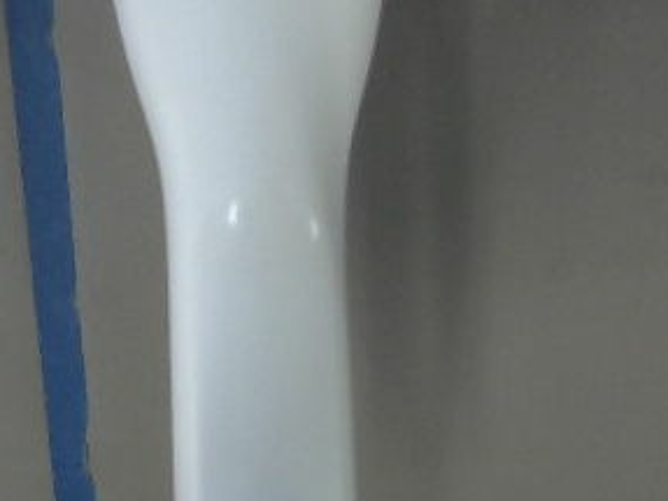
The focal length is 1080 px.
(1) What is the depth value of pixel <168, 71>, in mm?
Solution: 135
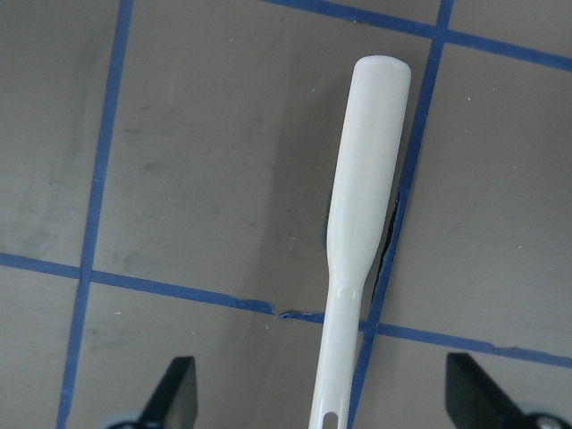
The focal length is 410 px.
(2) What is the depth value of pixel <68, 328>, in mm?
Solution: 339
